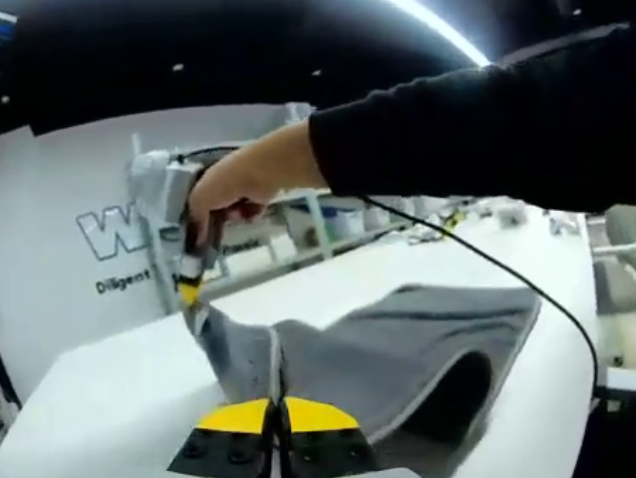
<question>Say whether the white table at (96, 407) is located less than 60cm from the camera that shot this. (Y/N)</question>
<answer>Y</answer>
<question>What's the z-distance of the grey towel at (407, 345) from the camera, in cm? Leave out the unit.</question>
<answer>36.9</answer>
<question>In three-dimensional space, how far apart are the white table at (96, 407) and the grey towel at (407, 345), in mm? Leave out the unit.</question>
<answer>486</answer>
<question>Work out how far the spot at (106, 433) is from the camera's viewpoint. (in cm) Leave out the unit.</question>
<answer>25.2</answer>
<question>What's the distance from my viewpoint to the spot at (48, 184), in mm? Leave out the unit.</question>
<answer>1873</answer>
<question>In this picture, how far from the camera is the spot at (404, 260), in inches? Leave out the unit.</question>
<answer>38.3</answer>
